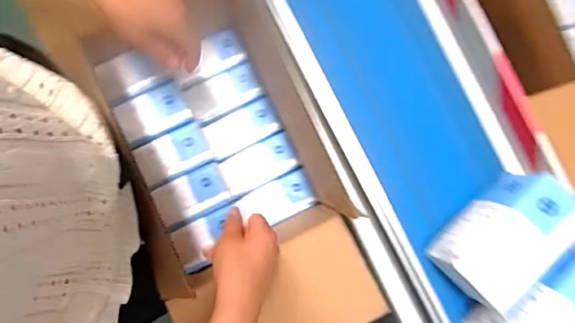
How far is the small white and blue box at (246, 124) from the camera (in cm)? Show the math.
Endpoints: (208, 145), (274, 113)
Real size: about 11.8 cm
Apparent size = sqrt((274 - 208)^2 + (145 - 113)^2) = 73 px
Focal length: about 480 px
Distance from the camera = focal length * real size / apparent size = 480 * 11.8 / 73 = 77.6 cm
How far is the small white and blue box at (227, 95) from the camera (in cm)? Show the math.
Endpoints: (190, 107), (257, 78)
Real size: about 11.9 cm
Apparent size = sqrt((257 - 190)^2 + (107 - 78)^2) = 73 px
Distance from the camera = focal length * real size / apparent size = 480 * 11.9 / 73 = 78.2 cm
